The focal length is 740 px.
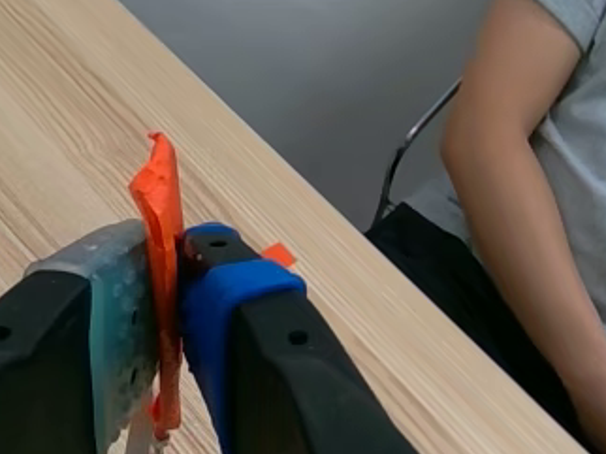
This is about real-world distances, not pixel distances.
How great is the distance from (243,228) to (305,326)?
436 millimetres

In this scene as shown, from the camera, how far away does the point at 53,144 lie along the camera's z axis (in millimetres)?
519

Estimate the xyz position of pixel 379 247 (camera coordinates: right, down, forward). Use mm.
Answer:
(83, 23, 833)

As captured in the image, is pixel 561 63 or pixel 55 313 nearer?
pixel 55 313

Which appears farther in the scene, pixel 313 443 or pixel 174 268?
pixel 174 268

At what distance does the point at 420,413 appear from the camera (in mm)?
477

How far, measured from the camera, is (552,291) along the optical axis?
0.690 m

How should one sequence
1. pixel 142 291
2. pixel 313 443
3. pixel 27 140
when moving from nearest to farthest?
pixel 313 443 < pixel 142 291 < pixel 27 140

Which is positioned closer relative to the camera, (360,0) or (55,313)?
(55,313)

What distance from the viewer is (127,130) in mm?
552

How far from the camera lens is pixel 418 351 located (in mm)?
508

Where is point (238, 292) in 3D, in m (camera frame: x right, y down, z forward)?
(-0.009, 0.009, 0.100)

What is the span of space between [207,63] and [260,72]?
0.074 m

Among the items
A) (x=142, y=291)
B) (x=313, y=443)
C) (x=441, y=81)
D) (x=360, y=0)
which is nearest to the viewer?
(x=313, y=443)

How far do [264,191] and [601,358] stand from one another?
344mm

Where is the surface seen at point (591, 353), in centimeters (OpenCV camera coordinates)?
(25.5, 11.2, 67.2)

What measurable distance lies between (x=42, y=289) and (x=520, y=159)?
26.87 inches

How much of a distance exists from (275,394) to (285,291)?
21mm

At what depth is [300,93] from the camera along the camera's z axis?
3.446 ft

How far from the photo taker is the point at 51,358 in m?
0.087

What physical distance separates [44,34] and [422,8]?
1.730ft

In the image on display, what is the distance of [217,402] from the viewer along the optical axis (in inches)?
4.27

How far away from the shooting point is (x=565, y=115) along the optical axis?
749 millimetres
